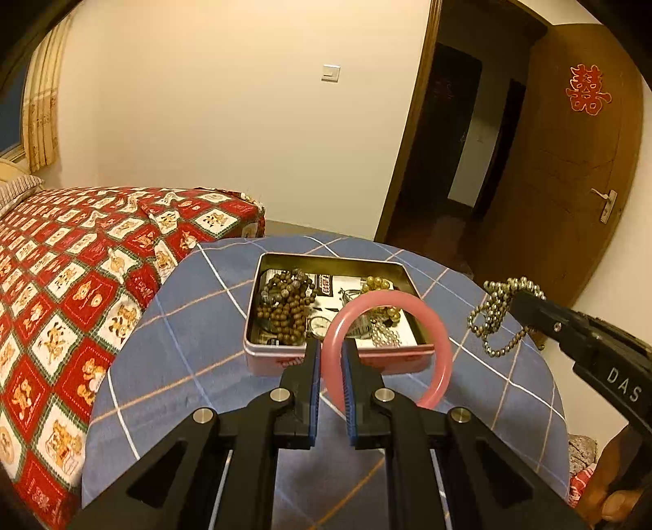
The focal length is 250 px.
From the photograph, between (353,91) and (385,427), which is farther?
(353,91)

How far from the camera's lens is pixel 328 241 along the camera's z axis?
17.17 inches

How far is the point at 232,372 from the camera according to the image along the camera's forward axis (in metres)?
0.23

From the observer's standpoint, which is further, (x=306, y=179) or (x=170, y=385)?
(x=306, y=179)

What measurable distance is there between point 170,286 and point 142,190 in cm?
57.8

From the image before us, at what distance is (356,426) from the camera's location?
2.67 inches

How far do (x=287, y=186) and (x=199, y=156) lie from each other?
61.1 cm

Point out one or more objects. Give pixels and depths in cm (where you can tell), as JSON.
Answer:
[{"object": "bed", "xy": [61, 265]}, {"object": "bench", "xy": [183, 347], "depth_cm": 22.9}, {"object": "tin", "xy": [269, 359], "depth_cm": 21.6}, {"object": "pink bangle", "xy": [438, 347]}]

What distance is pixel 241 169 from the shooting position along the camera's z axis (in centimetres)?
132.4

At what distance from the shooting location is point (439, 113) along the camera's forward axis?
219.1 cm

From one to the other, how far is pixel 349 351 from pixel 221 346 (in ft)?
0.62

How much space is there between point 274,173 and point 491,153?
2.77 meters

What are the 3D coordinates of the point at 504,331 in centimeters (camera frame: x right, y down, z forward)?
(27.8, 8.0, 32.0)

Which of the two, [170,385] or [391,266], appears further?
[391,266]

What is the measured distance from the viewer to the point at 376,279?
11.99 inches

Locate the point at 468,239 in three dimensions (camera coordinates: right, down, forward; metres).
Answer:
(1.458, -0.433, 2.312)

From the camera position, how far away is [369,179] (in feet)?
4.34

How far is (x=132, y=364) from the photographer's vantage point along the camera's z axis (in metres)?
0.19
